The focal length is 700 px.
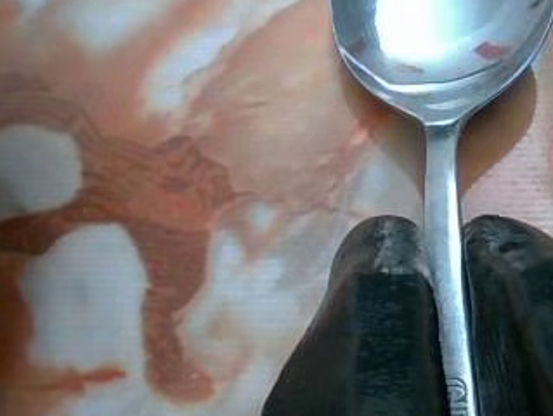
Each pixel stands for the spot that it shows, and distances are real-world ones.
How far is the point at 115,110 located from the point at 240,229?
3.9cm

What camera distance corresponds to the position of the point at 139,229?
0.381 feet

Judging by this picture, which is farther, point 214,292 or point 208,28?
point 208,28

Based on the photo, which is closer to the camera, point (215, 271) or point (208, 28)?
point (215, 271)

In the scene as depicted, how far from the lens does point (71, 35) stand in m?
0.146

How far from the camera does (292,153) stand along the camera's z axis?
11.8 cm

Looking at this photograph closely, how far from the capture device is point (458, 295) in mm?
85

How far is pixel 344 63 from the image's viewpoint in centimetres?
12.7

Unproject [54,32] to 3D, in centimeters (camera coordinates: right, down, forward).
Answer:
(-4.5, -3.6, 14.8)

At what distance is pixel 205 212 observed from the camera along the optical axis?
0.377 ft

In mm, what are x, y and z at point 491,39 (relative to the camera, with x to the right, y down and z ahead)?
(38, -30, 122)

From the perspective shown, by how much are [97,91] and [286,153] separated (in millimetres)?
42

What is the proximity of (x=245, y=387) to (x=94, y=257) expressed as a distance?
1.36 inches

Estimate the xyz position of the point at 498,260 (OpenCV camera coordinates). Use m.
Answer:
(0.024, 0.006, 0.072)

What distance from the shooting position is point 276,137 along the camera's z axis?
0.121 metres

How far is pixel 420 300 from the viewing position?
7.3 centimetres

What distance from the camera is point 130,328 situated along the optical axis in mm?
106

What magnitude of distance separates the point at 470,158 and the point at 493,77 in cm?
1.6

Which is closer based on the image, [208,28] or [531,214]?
[531,214]
